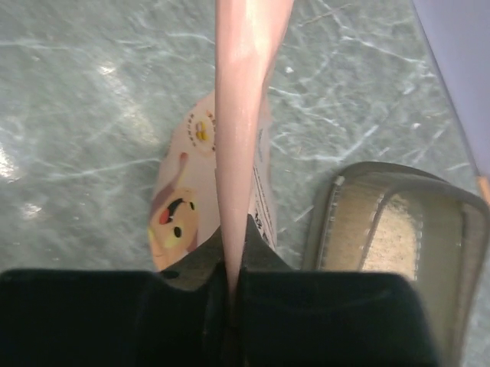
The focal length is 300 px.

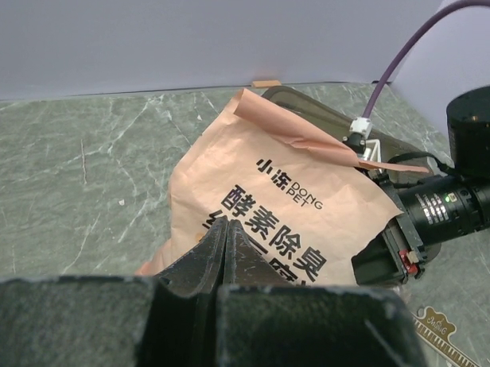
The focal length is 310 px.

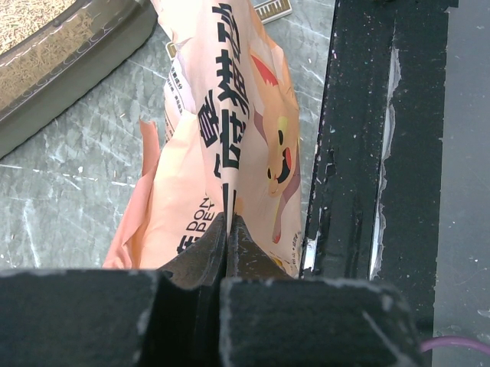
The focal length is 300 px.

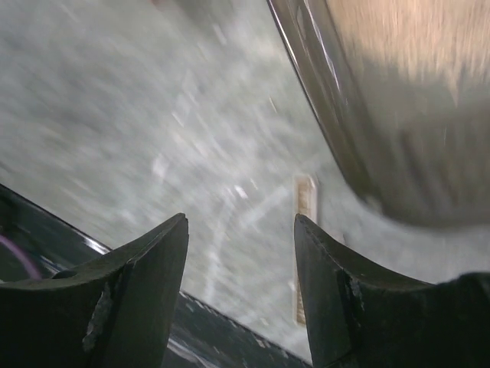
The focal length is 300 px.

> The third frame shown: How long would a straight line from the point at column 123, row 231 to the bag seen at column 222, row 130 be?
Roughly 8.8 centimeters.
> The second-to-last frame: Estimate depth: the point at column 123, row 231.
Roughly 16.9 centimeters from the viewpoint.
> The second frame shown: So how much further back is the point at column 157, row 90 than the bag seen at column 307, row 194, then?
Approximately 43.9 centimeters.
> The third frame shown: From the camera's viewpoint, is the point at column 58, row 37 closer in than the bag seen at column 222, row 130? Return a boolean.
False
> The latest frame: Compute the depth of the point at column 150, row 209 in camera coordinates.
The point at column 150, row 209 sits about 31.7 centimeters away.
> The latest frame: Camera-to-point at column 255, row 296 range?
It's roughly 30.9 centimeters from the lens.
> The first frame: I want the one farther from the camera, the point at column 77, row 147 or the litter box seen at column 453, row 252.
The litter box seen at column 453, row 252 is the more distant one.
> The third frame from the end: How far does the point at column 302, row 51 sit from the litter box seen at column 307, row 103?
My estimate is 26.6 centimeters.
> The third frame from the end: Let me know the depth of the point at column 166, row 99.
Its depth is about 65.7 centimeters.
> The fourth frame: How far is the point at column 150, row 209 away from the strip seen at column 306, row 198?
About 16.3 centimeters, straight-line.
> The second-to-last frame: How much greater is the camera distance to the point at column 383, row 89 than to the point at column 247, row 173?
The point at column 383, row 89 is farther by 16.0 centimeters.
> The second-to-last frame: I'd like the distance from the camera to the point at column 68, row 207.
It's roughly 33.0 centimeters from the lens.
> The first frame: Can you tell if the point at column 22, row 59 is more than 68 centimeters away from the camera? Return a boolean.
False
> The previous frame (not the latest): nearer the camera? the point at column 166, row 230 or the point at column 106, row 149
It's the point at column 166, row 230.
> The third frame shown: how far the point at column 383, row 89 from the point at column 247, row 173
Roughly 23.3 centimeters.
